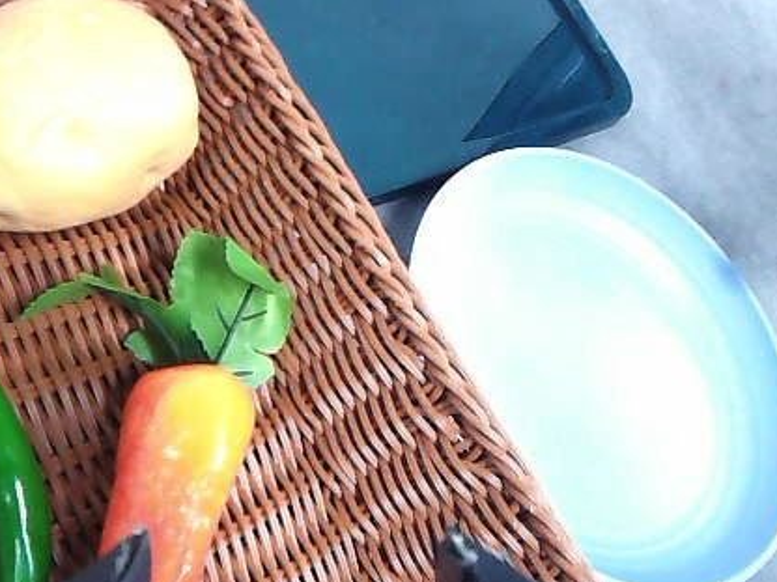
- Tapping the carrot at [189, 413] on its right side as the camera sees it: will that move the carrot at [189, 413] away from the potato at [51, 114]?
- No
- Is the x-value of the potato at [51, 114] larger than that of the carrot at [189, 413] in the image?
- No
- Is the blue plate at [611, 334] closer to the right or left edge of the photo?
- Right
